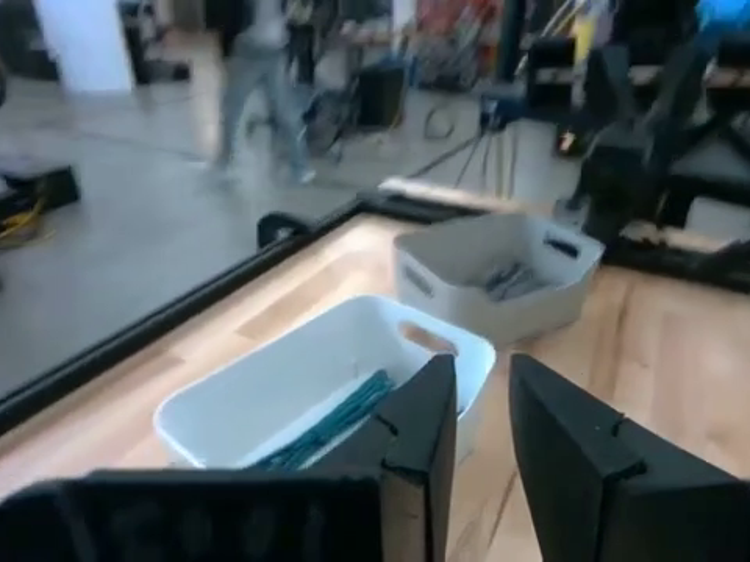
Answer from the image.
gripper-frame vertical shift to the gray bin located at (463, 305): 12 cm down
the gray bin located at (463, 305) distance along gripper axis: 34 cm
